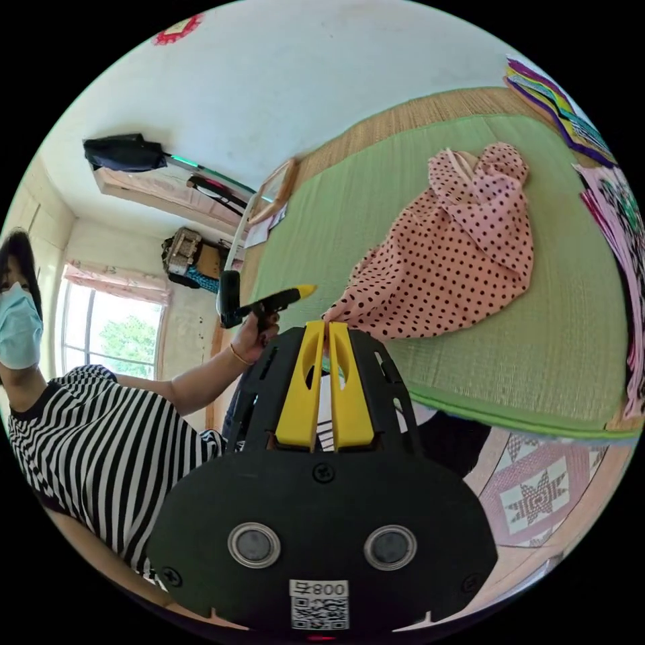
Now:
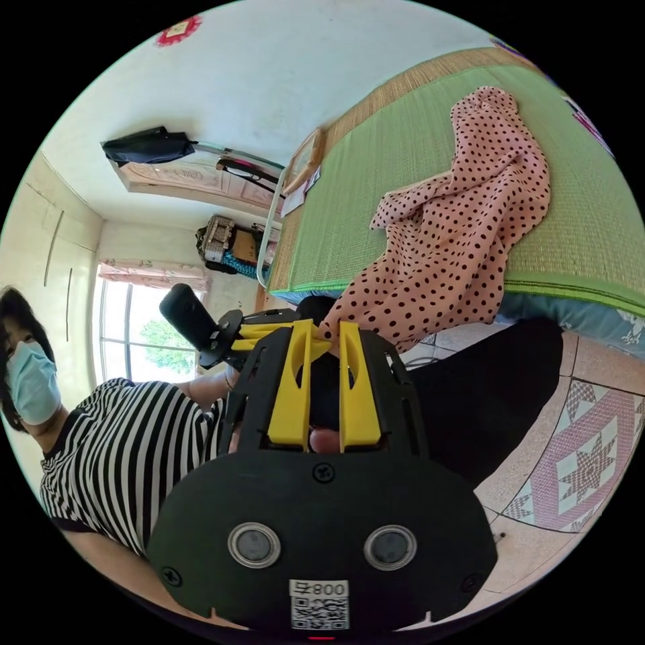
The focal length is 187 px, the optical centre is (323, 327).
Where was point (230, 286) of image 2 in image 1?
[192, 300]
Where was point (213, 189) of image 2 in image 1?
[183, 201]
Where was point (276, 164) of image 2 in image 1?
[246, 187]
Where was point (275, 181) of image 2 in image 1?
[244, 205]
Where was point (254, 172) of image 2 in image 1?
[223, 194]
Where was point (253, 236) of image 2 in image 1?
[219, 251]
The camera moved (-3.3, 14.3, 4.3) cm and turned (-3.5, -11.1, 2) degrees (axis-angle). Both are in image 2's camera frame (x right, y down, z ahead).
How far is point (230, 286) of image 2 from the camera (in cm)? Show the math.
In image 1: (192, 300)
Lens distortion: too large to triangulate
Depth by eye ≈ 275.2 cm
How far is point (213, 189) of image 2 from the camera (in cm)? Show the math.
In image 1: (183, 201)
Lens distortion: too large to triangulate
Depth by eye ≈ 142.4 cm
